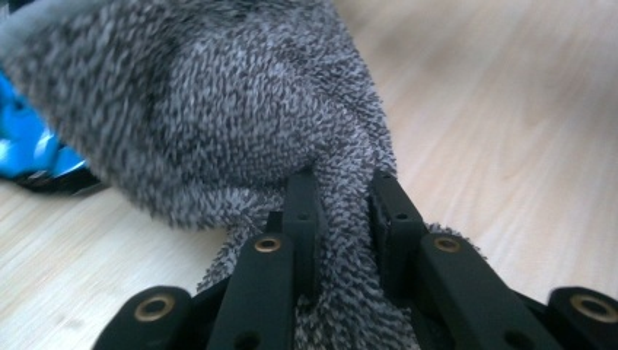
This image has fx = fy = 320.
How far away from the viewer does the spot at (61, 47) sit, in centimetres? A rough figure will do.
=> Somewhere near 6cm.
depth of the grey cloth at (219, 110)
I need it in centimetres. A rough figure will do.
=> Depth: 8cm.
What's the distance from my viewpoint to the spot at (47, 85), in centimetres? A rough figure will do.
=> Estimated at 6cm.
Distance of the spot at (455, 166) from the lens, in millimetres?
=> Looks like 164mm.
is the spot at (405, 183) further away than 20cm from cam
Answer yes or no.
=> no
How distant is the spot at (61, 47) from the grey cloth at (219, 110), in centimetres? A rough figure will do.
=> About 3cm apart.
